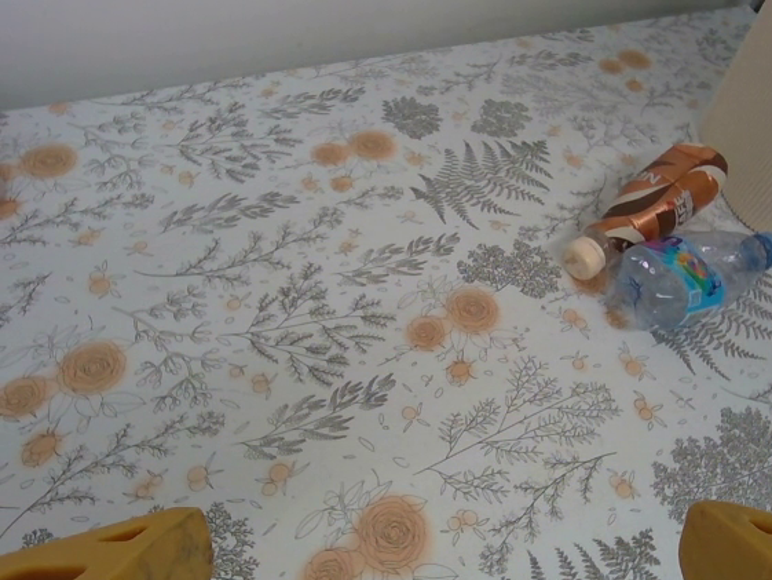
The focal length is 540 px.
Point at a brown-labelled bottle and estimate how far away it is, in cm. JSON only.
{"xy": [683, 179], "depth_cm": 43.9}
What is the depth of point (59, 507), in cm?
30.4
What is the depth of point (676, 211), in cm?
43.4
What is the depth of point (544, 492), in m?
0.348
